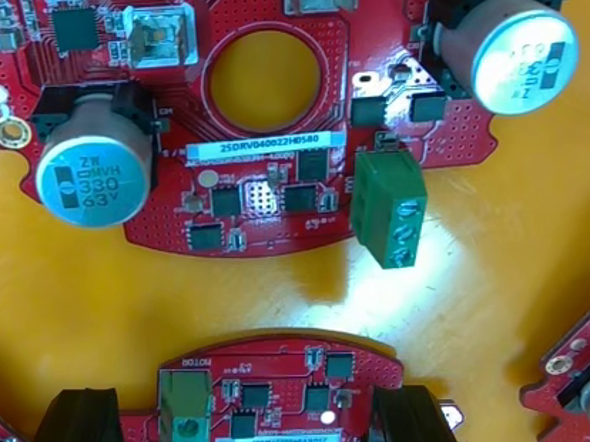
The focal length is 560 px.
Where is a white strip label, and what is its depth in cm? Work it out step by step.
Location: (241, 148)
Opposite edges: (188, 155), (345, 139)
Apparent size = √((345 - 188)² + (155 - 139)²) = 158 px
Physical size ≈ 2.8 cm
Depth = focal length · physical size / apparent size = 560 · 2.8 / 158 = 9.9 cm
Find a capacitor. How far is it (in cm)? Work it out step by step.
Location: (508, 54)
Opposite edges: (471, 10), (556, 95)
Apparent size = √((556 - 471)² + (95 - 10)²) = 120 px
Physical size ≈ 1.7 cm
Depth = focal length · physical size / apparent size = 560 · 1.7 / 120 = 7.9 cm
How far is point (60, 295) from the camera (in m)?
0.109
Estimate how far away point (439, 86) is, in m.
0.087
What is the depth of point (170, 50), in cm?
8.7
